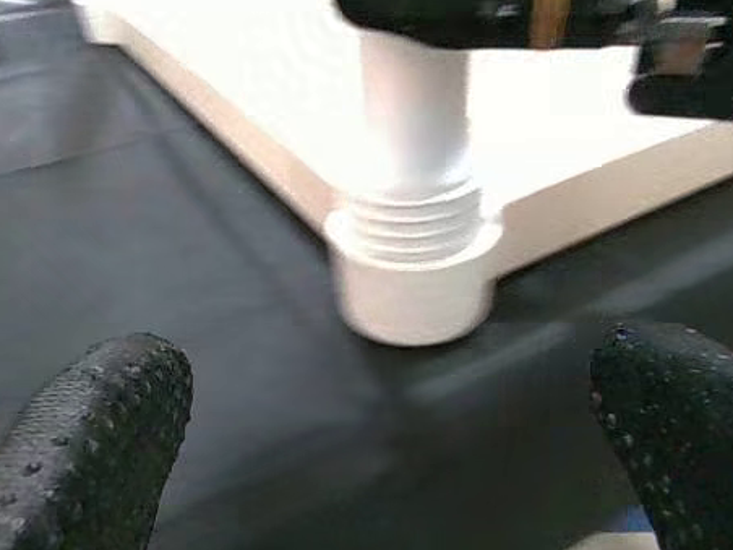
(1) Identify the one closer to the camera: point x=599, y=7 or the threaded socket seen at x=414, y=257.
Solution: point x=599, y=7
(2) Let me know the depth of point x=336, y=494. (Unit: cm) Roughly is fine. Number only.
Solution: 17
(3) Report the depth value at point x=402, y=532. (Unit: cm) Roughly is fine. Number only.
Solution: 18
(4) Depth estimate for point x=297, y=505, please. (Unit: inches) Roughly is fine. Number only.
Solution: 7
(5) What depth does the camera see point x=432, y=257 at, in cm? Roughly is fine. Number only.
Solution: 18
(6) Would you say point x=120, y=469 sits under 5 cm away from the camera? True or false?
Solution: False.
